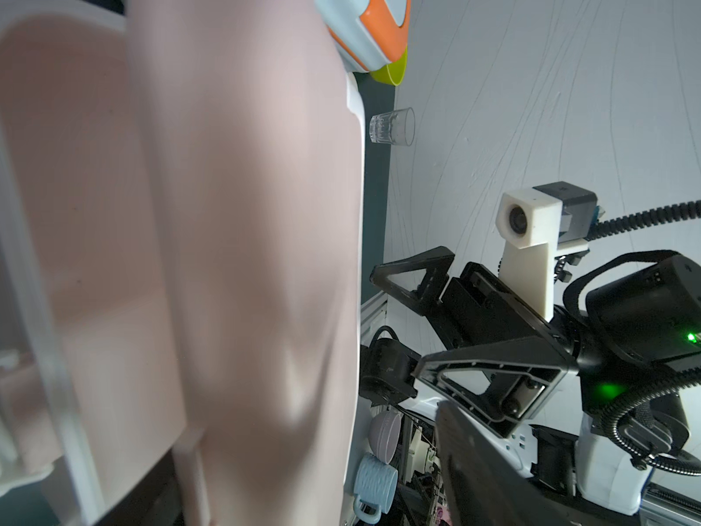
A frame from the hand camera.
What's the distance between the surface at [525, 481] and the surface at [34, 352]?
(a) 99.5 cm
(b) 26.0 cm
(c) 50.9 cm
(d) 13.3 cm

d

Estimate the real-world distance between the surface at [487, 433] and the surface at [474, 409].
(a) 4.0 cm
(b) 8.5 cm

b

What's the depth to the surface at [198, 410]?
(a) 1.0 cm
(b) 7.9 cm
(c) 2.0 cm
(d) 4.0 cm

b

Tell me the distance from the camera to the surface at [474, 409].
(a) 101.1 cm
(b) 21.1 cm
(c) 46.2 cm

b

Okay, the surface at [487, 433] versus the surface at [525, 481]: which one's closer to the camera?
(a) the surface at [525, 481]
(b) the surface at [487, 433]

a

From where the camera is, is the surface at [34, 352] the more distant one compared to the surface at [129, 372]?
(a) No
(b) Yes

a

